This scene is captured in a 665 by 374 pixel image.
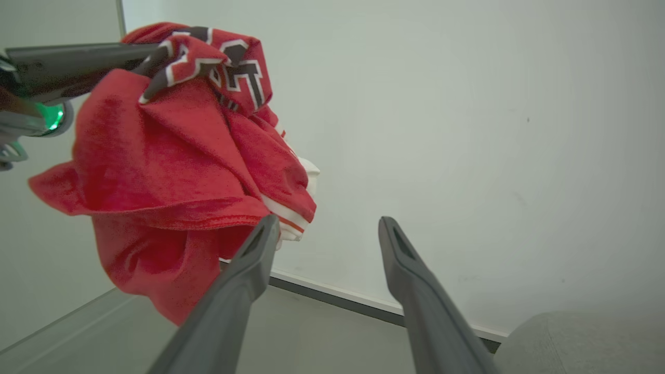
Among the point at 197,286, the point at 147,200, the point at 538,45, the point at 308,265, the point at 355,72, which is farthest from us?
the point at 308,265

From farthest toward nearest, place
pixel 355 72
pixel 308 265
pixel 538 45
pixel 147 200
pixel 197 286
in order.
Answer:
pixel 308 265
pixel 355 72
pixel 538 45
pixel 197 286
pixel 147 200

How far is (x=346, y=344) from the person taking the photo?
2.267 ft

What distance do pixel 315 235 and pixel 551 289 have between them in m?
0.598

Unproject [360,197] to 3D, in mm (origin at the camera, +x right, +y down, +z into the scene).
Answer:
(75, -25, 678)

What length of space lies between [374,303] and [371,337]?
0.305 ft

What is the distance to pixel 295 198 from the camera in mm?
186

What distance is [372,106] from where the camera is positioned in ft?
1.950

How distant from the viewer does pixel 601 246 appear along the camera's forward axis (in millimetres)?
493

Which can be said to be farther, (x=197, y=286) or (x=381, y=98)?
(x=381, y=98)

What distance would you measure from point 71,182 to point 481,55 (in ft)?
2.029

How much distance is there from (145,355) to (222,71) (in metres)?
0.799

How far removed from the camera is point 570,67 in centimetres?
43.0

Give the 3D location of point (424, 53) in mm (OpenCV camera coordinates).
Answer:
(190, -316, 518)

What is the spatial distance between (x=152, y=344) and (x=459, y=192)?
887 millimetres

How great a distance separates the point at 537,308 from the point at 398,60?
65.2 centimetres

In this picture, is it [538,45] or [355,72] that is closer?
[538,45]

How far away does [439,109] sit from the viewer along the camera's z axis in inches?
21.23

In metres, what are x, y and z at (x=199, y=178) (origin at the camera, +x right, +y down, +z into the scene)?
(-0.075, -0.016, 0.143)

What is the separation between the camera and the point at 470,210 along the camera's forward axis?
0.578 m

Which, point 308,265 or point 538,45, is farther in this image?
point 308,265

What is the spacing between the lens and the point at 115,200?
0.433 ft

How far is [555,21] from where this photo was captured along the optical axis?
1.375 ft
